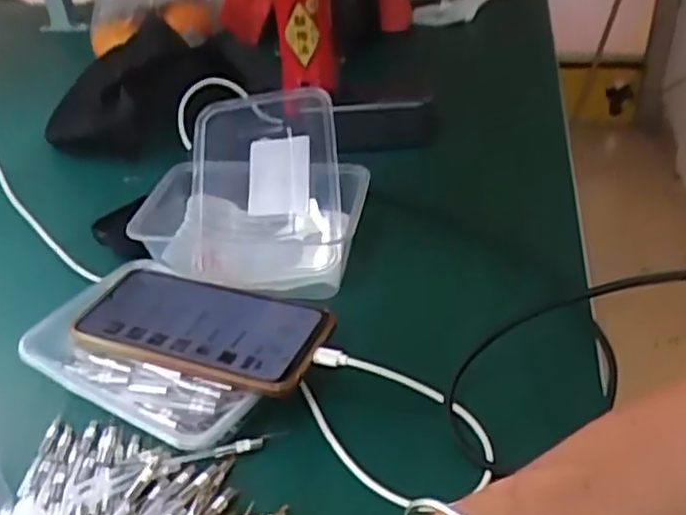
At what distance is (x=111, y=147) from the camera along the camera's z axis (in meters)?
0.776

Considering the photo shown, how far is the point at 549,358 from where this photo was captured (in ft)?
1.506

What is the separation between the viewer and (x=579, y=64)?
2.422 meters

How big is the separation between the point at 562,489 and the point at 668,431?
0.235 ft

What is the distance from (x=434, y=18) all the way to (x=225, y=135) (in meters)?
0.617

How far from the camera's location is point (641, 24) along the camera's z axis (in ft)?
8.259

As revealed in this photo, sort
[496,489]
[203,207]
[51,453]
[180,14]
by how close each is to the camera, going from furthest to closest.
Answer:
[180,14] → [203,207] → [51,453] → [496,489]

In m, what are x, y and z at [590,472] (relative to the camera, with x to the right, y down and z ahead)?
(0.115, 0.100, 0.332)

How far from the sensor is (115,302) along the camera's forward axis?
49.6 cm

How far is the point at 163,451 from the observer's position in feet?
1.376

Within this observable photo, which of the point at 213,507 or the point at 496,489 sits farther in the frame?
the point at 213,507

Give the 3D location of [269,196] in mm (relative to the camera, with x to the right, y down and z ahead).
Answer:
(-60, -50, 583)

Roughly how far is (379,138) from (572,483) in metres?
0.511

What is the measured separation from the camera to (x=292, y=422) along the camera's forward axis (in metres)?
0.436

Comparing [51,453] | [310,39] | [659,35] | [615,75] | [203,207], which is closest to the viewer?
[51,453]

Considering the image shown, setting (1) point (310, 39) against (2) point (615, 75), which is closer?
(1) point (310, 39)

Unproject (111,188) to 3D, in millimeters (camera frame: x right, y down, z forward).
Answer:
(-252, -75, 774)

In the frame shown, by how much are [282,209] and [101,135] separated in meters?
0.291

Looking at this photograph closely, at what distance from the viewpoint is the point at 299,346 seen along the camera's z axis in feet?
1.428

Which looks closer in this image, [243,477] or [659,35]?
[243,477]

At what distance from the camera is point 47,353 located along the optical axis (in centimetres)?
47.9

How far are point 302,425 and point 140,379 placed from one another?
0.107 metres

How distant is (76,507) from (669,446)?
0.310m
